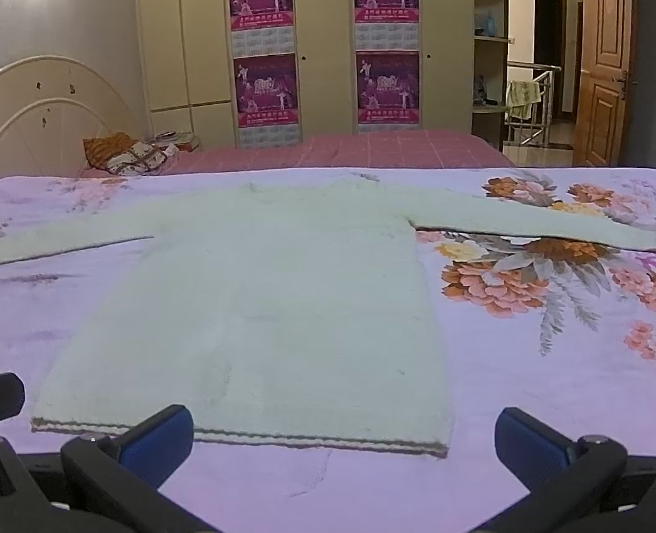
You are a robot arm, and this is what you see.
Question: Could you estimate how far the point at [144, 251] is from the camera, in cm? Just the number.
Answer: 62.6

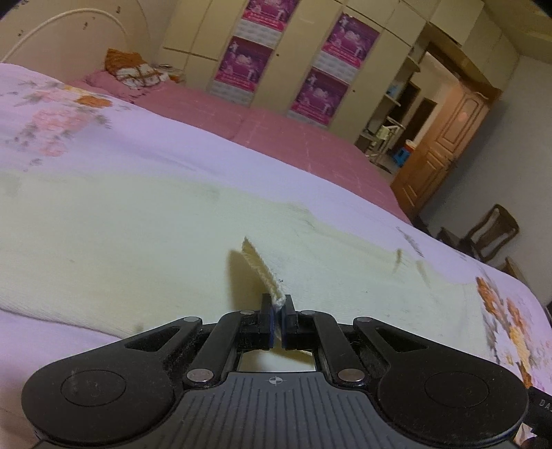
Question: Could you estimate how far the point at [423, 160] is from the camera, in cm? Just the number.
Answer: 290.6

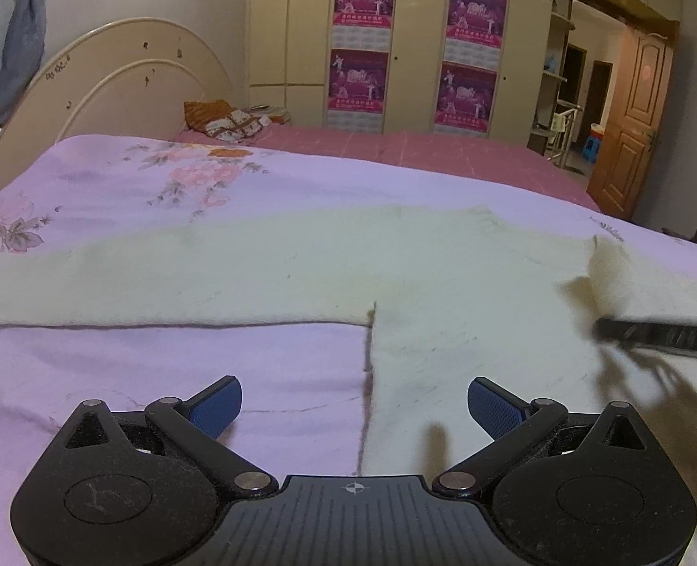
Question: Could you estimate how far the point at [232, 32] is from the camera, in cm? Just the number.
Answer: 174.0

